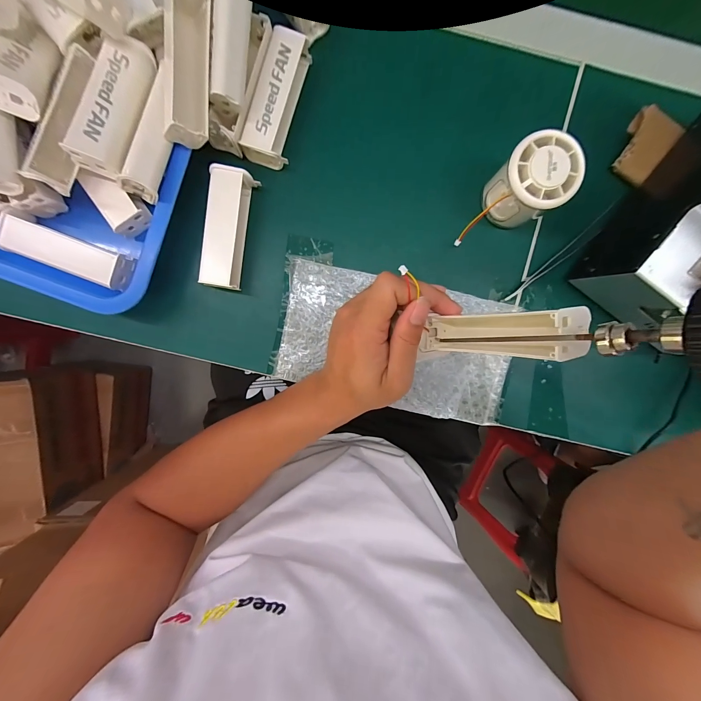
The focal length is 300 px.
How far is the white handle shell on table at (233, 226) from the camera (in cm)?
27.9
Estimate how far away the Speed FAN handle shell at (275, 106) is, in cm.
26.8
